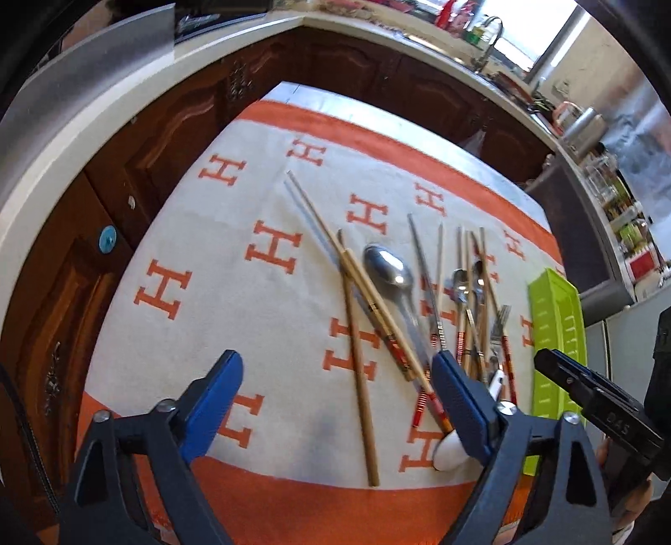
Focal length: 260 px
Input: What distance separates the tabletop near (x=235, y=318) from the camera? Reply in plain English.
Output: The range from the camera to the tabletop near (x=235, y=318) is 19.6 centimeters.
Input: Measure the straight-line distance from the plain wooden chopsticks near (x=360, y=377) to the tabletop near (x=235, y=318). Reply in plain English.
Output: The distance of the plain wooden chopsticks near (x=360, y=377) from the tabletop near (x=235, y=318) is about 11.2 centimeters.
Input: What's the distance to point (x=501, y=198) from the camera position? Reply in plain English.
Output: From where the picture was taken, point (x=501, y=198) is about 39.3 centimeters away.
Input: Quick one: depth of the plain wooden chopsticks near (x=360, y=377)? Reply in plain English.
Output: Measured from the camera, the plain wooden chopsticks near (x=360, y=377) is 20.0 centimeters away.
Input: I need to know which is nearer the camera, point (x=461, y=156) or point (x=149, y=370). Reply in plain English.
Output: Between point (x=461, y=156) and point (x=149, y=370), the lens is nearest to point (x=149, y=370).
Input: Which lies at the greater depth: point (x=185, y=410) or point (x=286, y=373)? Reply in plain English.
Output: Between point (x=185, y=410) and point (x=286, y=373), the more distant from the lens is point (x=286, y=373).
